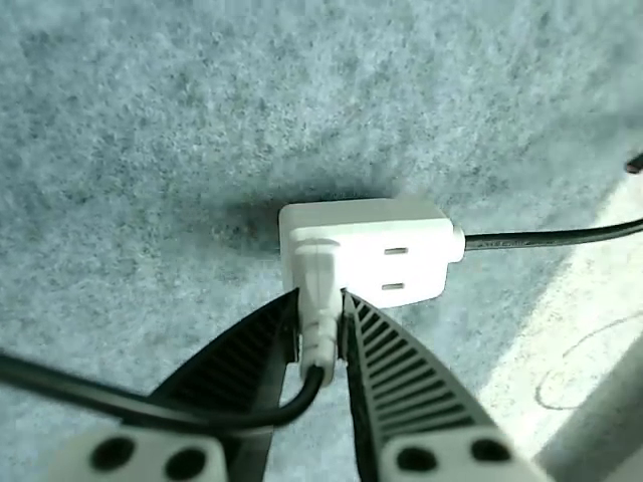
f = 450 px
**Question:** depth of the counter seen at (152, 151)
Use inches.
**Answer:** Approximately 4.8 inches.

**Question:** Is it the white two-prong plug seen at (318, 275) or point (514, 176) that's farther from the camera?
**Answer:** Point (514, 176).

**Question:** What depth does the camera see the white outlet block seen at (402, 251) at in inches?
**Answer:** Approximately 5.3 inches.

**Question:** Distance from camera: which is greater, point (220, 432) or the grey carpet seen at (152, 121)?
**Answer:** The grey carpet seen at (152, 121).

